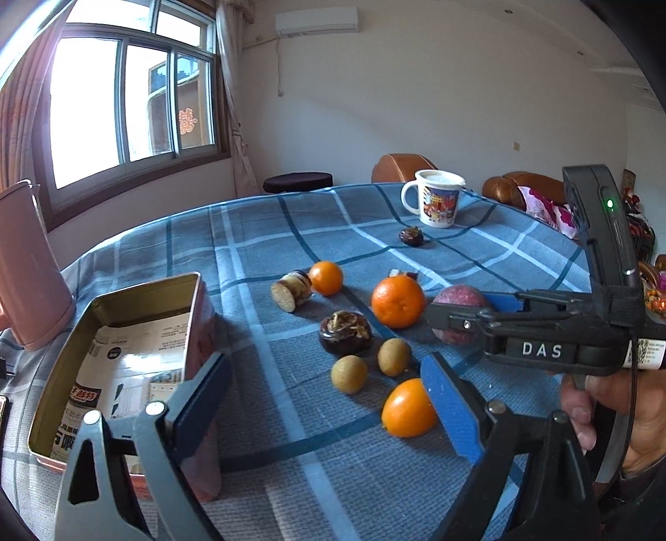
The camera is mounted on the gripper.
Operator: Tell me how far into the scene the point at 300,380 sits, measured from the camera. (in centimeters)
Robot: ~17.9 cm
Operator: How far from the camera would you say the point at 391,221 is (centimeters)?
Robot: ~46.6 cm
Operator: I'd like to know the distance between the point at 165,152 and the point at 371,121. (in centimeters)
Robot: ~181.1 cm
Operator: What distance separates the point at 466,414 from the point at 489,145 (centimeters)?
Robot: ~290.6 cm
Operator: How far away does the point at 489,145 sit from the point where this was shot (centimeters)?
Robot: ~193.5 cm
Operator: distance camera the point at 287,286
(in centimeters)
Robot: ~23.7 cm
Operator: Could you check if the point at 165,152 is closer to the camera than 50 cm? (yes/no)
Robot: no
